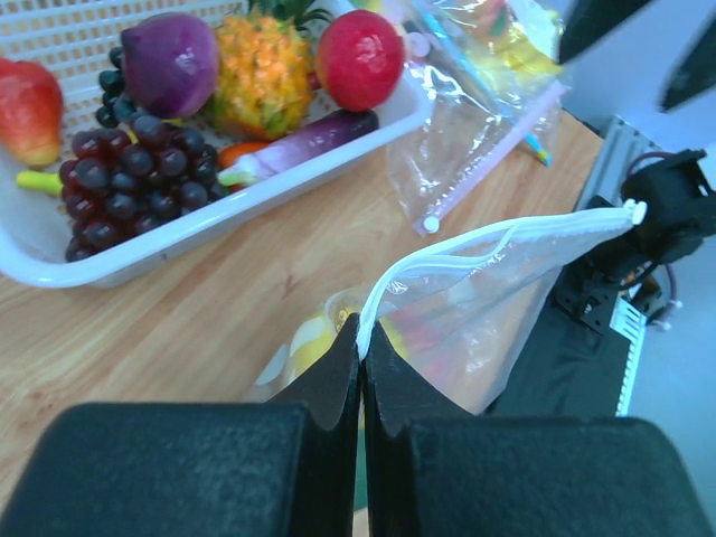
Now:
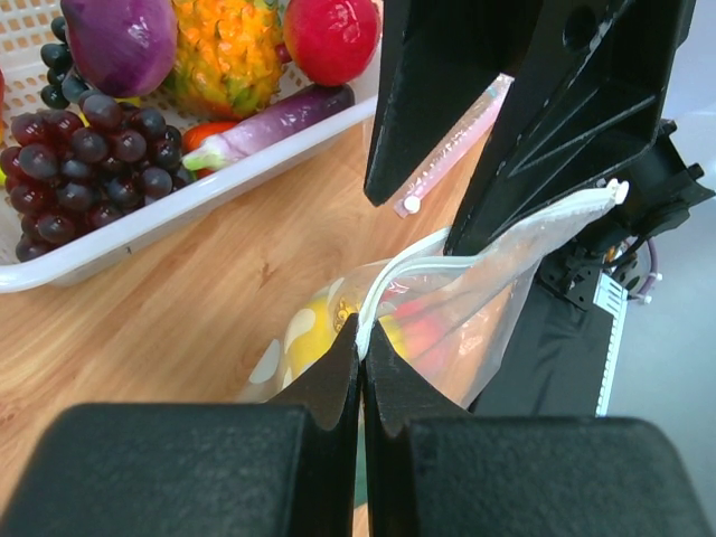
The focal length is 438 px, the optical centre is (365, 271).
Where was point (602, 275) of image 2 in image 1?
[619, 300]
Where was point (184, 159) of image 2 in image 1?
[219, 175]
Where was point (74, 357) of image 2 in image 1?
[109, 354]
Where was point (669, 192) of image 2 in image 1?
[686, 217]
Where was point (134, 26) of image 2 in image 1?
[182, 55]
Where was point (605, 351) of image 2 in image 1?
[622, 376]
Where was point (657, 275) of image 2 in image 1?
[676, 303]
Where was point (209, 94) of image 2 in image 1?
[245, 117]
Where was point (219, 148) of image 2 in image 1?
[252, 165]
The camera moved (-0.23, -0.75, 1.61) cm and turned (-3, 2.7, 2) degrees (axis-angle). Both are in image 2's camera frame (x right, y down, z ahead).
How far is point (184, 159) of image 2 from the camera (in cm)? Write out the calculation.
Same point in image 1: (219, 175)
Lens distortion: small
Corrected for the turn = (219, 175) rotated by (3, -2.7, -2) degrees = (190, 154)
Shift in x = 190 − 184 = 6 px, too small to triangulate
Estimated depth ≈ 30.0 cm
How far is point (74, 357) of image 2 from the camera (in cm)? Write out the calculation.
Same point in image 1: (109, 354)
Lens distortion: small
Corrected for the turn = (109, 354) rotated by (3, -2.7, -2) degrees = (86, 342)
Shift in y = 342 − 357 = -15 px
Pixels from centre = 342 − 271 = 71 px
Depth = (focal length × move down − pixels from centre × move ahead) ÷ shift = (438 × (-0.75) − 71 × 1.61) ÷ (-15) = (-328.5 − 114.31) ÷ (-15) = -442.81 ÷ (-15) = 29.5 cm
